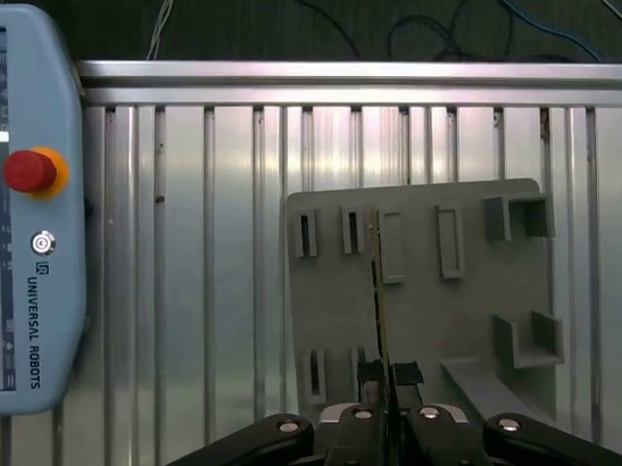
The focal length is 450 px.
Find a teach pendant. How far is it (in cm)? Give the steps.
Location: (36, 226)
Edges: (41, 10), (41, 412)
Span in pixels = 412 − 10 = 402 px
Physical span ≈ 28.8 cm
Distance from the camera = focal length × physical span ÷ span in pixels = 450 × 28.8 ÷ 402 = 32.2 cm
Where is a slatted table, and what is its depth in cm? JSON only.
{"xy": [202, 273], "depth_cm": 36.0}
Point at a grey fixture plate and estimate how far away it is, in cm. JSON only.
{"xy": [474, 307], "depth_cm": 36.1}
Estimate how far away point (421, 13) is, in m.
1.23
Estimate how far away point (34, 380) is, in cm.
31.5
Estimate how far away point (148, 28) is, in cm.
119.3
